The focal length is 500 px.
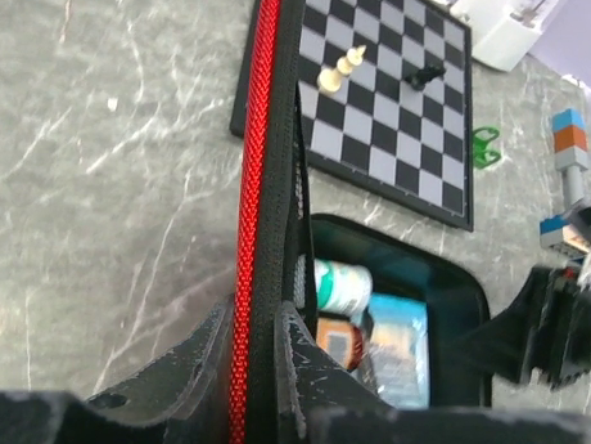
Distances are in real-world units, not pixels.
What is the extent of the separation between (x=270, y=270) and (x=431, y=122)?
53.1 cm

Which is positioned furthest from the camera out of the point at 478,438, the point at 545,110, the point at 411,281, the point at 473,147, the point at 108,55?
the point at 545,110

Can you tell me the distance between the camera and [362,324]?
0.458 meters

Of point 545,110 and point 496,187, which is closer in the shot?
point 496,187

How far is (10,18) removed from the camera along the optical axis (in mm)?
410

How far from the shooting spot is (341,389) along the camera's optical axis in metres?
0.081

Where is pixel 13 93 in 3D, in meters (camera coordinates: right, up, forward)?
(-0.223, 0.101, 0.392)

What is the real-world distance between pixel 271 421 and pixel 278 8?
0.396 feet

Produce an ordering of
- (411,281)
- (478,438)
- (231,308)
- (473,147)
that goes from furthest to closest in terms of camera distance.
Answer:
(473,147), (411,281), (231,308), (478,438)

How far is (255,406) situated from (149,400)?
46 mm

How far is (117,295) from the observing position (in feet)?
1.268

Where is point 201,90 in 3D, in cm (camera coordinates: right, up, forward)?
(-9.1, 12.5, 48.6)

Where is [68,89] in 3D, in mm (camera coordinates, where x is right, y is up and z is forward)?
(-189, 110, 417)

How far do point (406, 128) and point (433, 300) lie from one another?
0.672 ft

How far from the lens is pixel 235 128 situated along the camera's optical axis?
46.9 centimetres

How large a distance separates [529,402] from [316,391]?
0.612 meters

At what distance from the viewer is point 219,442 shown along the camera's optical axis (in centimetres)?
9.7

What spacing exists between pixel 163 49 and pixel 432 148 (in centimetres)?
32.1

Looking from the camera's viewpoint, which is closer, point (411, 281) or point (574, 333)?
point (574, 333)

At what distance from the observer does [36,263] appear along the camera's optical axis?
363 millimetres

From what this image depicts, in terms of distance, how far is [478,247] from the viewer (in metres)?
0.628

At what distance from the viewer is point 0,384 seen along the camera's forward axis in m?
0.328
